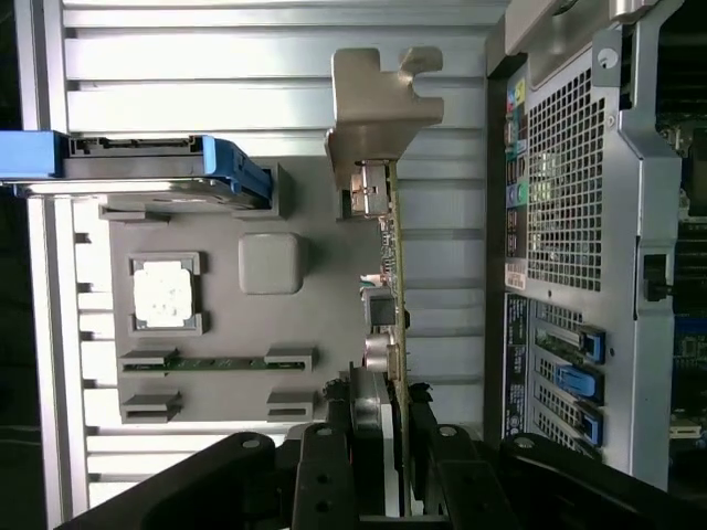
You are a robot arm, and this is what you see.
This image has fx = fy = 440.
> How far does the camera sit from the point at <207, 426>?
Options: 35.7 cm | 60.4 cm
35.7 cm
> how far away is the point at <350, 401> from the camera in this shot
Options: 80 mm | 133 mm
133 mm
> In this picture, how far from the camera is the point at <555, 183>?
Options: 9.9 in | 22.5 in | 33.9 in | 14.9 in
9.9 in
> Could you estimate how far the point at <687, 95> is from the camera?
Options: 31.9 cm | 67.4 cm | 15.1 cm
31.9 cm
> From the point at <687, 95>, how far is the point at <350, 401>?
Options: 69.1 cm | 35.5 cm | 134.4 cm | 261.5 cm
35.5 cm
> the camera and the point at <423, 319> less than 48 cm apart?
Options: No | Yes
Yes
